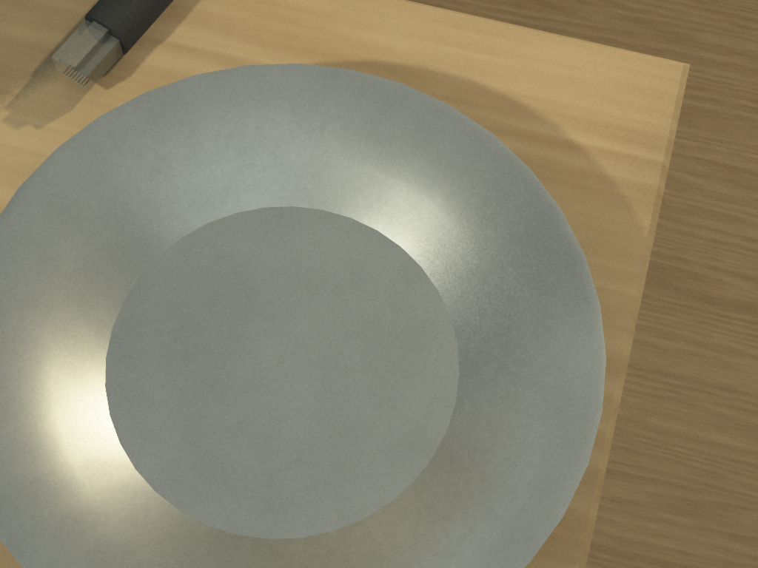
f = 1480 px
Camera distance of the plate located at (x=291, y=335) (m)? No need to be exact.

Around 0.37 m.

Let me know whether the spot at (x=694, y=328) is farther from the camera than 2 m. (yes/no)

No

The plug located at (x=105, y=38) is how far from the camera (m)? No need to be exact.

Maybe 0.40 m.

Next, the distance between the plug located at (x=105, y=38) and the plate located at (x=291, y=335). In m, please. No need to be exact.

Around 0.10 m, point to point.

